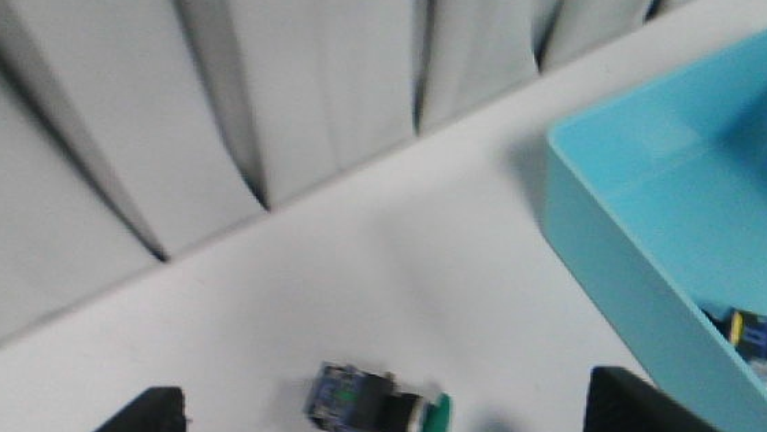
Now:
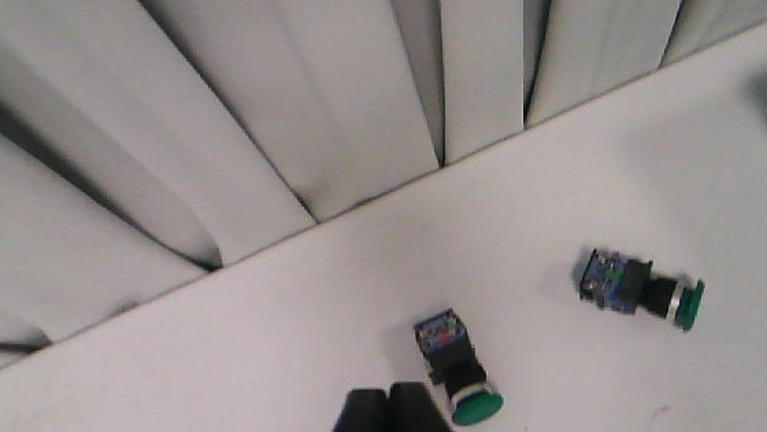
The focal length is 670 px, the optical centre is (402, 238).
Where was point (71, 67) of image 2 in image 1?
out of view
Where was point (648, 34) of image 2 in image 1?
[383, 100]
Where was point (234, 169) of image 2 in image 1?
out of view
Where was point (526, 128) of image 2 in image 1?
[266, 209]
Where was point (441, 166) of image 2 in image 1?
[158, 261]
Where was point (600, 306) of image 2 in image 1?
out of view
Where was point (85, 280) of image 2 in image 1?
out of view
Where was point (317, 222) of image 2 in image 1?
out of view
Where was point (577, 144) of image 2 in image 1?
[321, 228]
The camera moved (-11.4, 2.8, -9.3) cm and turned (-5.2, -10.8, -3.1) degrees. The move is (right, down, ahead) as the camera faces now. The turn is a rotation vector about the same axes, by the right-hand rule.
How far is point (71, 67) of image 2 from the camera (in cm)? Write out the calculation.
Match in image 1: out of view, so can't triangulate
Estimated depth ≈ 31.5 cm
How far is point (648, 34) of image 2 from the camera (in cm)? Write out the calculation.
Match in image 1: (383, 100)
Lens distortion: small
Without the rotation = (383, 100) rotated by (5.2, 10.8, 3.1) degrees = (521, 35)
Disparity in x = 521 - 648 = -127 px
Pixels from centre = 521 - 402 = 119 px
Depth = (focal length · move right - pixels from centre · move ahead) / disparity = (670 · (-11.4) - 119 · (-9.3)) / (-127) = (-7638 - (-1106.7)) / (-127) = -6531.3 / (-127) = 51.4 cm
